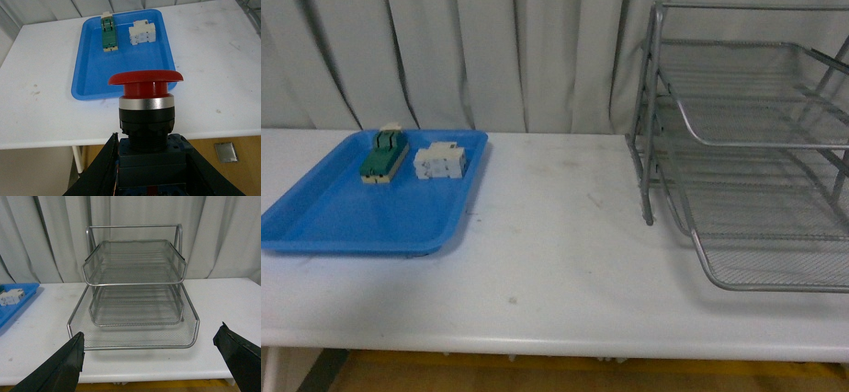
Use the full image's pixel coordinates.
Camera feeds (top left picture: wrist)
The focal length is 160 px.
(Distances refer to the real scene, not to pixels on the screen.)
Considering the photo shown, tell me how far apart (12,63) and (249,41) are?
2.473 feet

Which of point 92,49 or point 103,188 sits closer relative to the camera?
point 103,188

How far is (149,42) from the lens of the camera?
1.665 feet

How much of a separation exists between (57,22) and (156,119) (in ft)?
2.333

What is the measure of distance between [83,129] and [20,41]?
1.583 feet

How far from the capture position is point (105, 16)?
53.9 cm

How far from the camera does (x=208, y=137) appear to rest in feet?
1.150

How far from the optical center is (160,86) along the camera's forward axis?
0.079 metres

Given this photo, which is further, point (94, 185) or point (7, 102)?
point (7, 102)

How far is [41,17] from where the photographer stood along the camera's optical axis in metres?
0.609

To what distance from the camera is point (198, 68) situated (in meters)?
0.435

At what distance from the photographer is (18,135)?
0.414 meters

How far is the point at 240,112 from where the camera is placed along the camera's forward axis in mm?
359

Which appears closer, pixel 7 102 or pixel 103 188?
pixel 103 188

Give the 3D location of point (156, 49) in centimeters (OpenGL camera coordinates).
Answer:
(7.8, 15.4, -48.9)

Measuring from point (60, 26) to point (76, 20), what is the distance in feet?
0.212

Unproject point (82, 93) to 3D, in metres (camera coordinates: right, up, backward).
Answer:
(-0.129, 0.019, -0.439)

